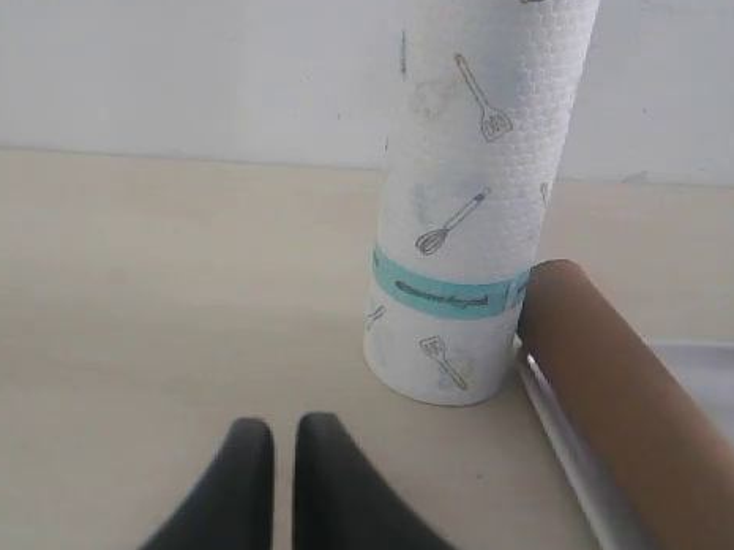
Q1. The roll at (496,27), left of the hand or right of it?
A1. Right

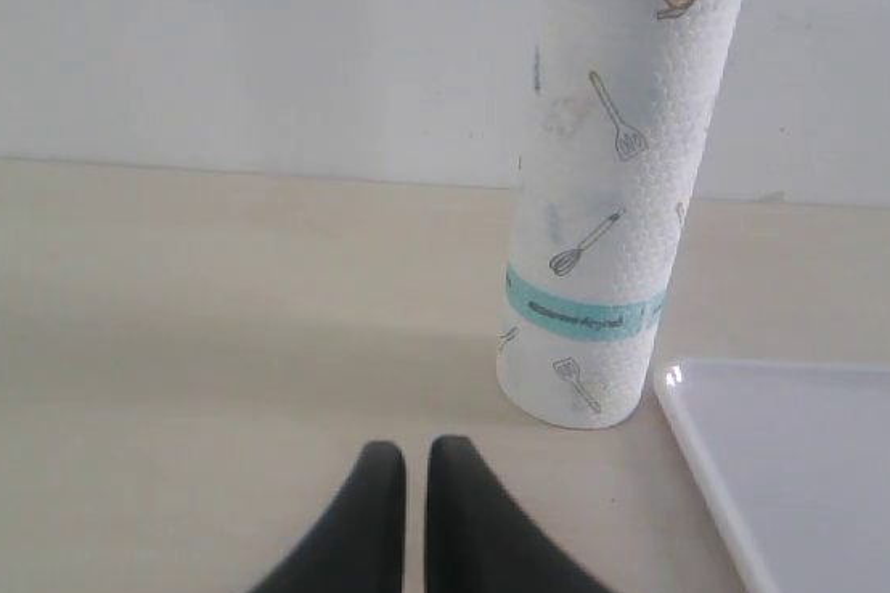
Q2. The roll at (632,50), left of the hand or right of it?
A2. Right

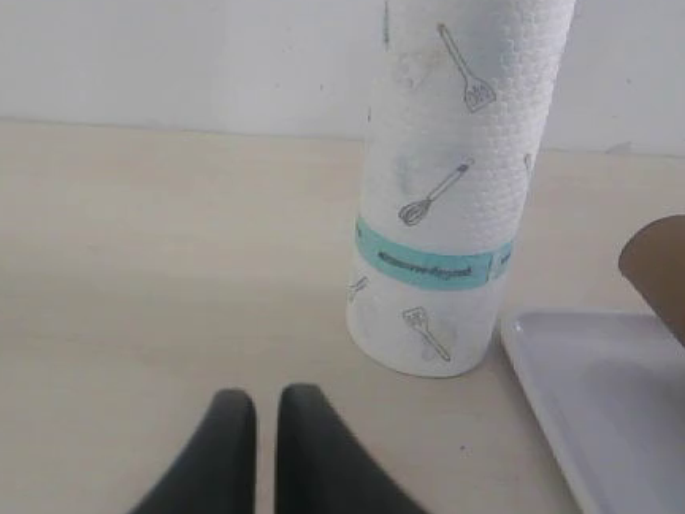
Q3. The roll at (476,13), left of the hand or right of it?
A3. Right

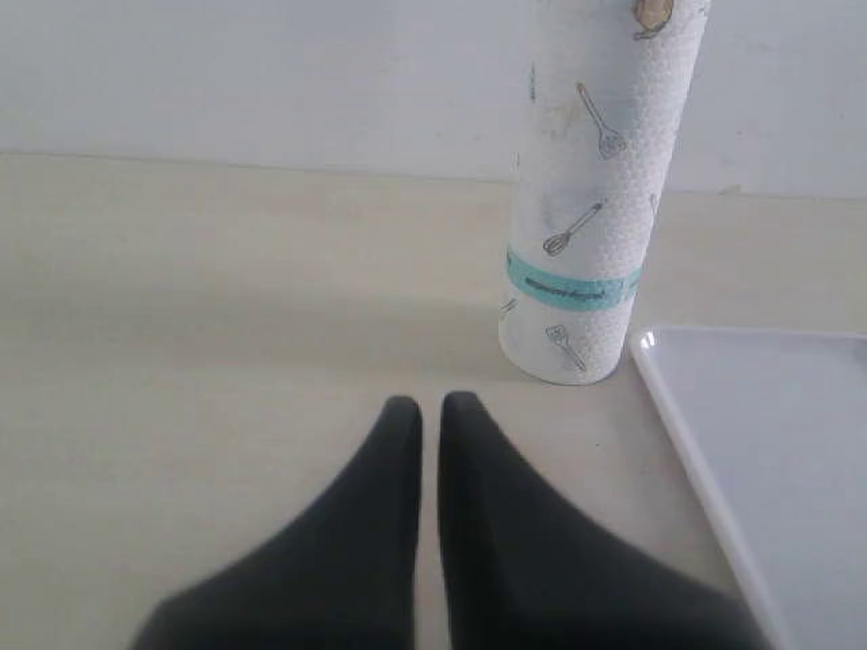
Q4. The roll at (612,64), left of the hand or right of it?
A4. Right

